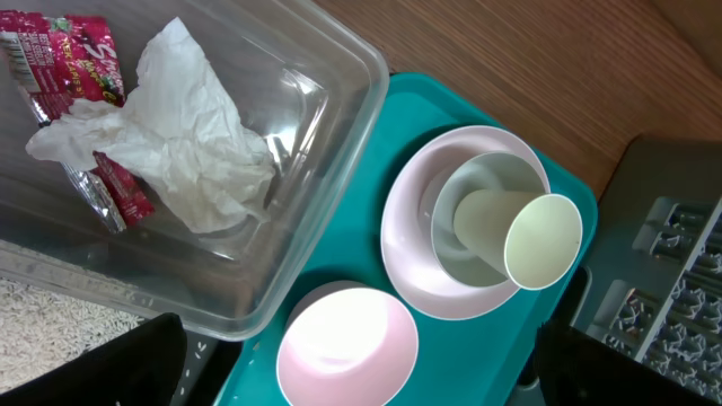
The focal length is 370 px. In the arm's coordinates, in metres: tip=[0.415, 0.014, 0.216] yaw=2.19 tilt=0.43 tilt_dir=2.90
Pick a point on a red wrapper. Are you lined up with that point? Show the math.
Red wrapper: pixel (59, 50)
Spot straight below the gripper: (271, 198)
Gap right in the picture ≈ -0.126 m
Gap up in the picture ≈ 0.100 m
Picture right, in the arm's axes = (cos(yaw), sin(yaw)) = (cos(2.19), sin(2.19)) = (-0.580, 0.814)
Picture up, in the arm's axes = (-sin(yaw), cos(yaw)) = (-0.814, -0.580)
Move = gap right × picture right + gap up × picture up = -0.126 × (-0.580, 0.814) + 0.100 × (-0.814, -0.580) = (-0.008, -0.161) m
Target = tip + move = (0.415, 0.014) + (-0.008, -0.161) = (0.407, -0.147) m
Length of the move = √((-0.008)² + (-0.161)²) = 0.161 m
Lined up (within 0.02 m)? 0.161 ≥ 0.02, so no
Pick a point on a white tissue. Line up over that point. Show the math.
White tissue: pixel (176, 137)
Spot straight below the gripper: (271, 198)
Gap right in the picture ≈ -0.064 m
Gap up in the picture ≈ 0.049 m
Picture right, in the arm's axes = (cos(yaw), sin(yaw)) = (cos(2.19), sin(2.19)) = (-0.580, 0.814)
Picture up, in the arm's axes = (-sin(yaw), cos(yaw)) = (-0.814, -0.580)
Move = gap right × picture right + gap up × picture up = -0.064 × (-0.580, 0.814) + 0.049 × (-0.814, -0.580) = (-0.003, -0.081) m
Target = tip + move = (0.415, 0.014) + (-0.003, -0.081) = (0.412, -0.067) m
Length of the move = √((-0.003)² + (-0.081)²) = 0.081 m
Lined up to begin with (within 0.02 m)? 0.081 ≥ 0.02, so no
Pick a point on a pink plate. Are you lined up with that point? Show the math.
Pink plate: pixel (440, 297)
Spot straight below the gripper: (271, 198)
Gap right in the picture ≈ 0.158 m
Gap up in the picture ≈ -0.104 m
Picture right, in the arm's axes = (cos(yaw), sin(yaw)) = (cos(2.19), sin(2.19)) = (-0.580, 0.814)
Picture up, in the arm's axes = (-sin(yaw), cos(yaw)) = (-0.814, -0.580)
Move = gap right × picture right + gap up × picture up = 0.158 × (-0.580, 0.814) + (-0.104) × (-0.814, -0.580) = (-0.007, 0.189) m
Target = tip + move = (0.415, 0.014) + (-0.007, 0.189) = (0.408, 0.203) m
Length of the move = √((-0.007)² + 0.189²) = 0.189 m
Lined up (within 0.02 m)? 0.189 ≥ 0.02, so no
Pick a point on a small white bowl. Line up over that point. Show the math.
Small white bowl: pixel (350, 343)
Spot straight below the gripper: (271, 198)
Gap right in the picture ≈ 0.065 m
Gap up in the picture ≈ -0.137 m
Picture right, in the arm's axes = (cos(yaw), sin(yaw)) = (cos(2.19), sin(2.19)) = (-0.580, 0.814)
Picture up, in the arm's axes = (-sin(yaw), cos(yaw)) = (-0.814, -0.580)
Move = gap right × picture right + gap up × picture up = 0.065 × (-0.580, 0.814) + (-0.137) × (-0.814, -0.580) = (0.074, 0.132) m
Target = tip + move = (0.415, 0.014) + (0.074, 0.132) = (0.489, 0.146) m
Length of the move = √(0.074² + 0.132²) = 0.151 m
Lined up to begin with (within 0.02 m)? 0.151 ≥ 0.02, so no
